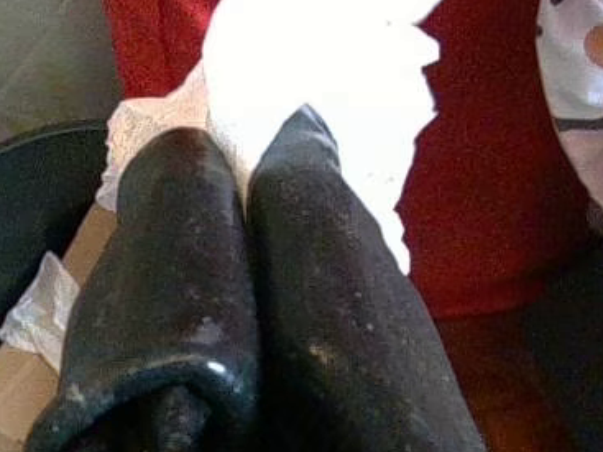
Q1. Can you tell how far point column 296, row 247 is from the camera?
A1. 6.2 cm

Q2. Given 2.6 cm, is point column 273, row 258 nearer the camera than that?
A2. no

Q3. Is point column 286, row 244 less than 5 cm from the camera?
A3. no

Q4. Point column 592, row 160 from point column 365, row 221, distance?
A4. 33.0 cm

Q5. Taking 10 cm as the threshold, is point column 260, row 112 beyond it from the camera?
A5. no

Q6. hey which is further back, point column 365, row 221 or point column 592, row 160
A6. point column 592, row 160

